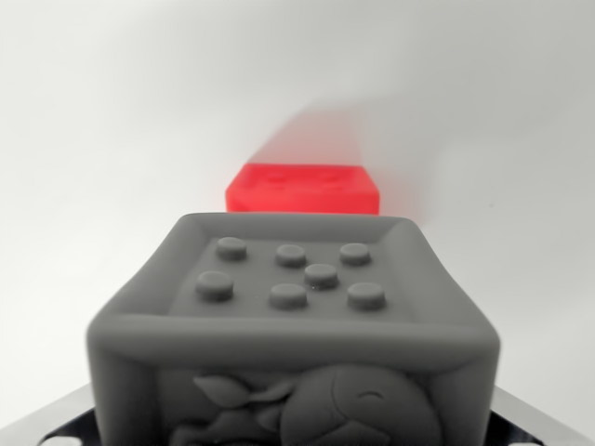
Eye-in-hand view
I want to know how far the surface at (341, 194) is from the camera. In mm, please. -> 154 mm.
Say the depth of the surface at (99, 57). In mm, please. -> 183 mm.
Less than 70 mm from the camera: is that where the surface at (246, 192) is? Answer yes or no. -> No.
what is distance of the surface at (424, 161) to the camera
In mm, please. -> 191 mm.
i need the depth for the surface at (374, 389)
In mm, please. -> 68 mm.
What is the distance between the camera and the surface at (190, 176) (mm)? -> 201 mm.
